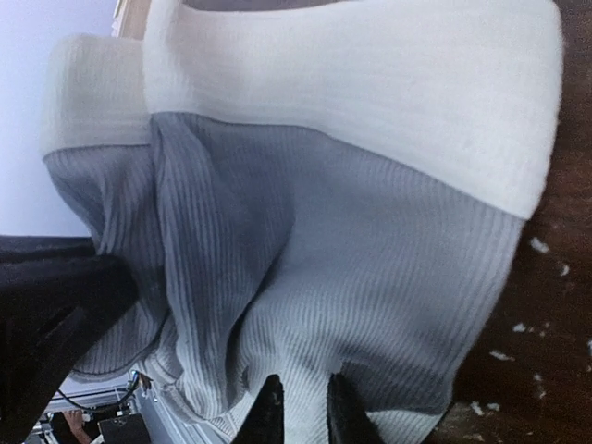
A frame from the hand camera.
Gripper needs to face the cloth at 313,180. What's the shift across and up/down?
Right by 2 mm and up by 62 mm

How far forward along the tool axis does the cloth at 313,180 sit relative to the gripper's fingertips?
Roughly 23 mm

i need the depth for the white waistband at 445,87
Roughly 61 mm

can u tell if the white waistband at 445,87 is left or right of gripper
Right

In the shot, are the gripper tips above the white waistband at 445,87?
No

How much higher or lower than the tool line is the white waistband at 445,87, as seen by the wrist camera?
Up by 90 mm

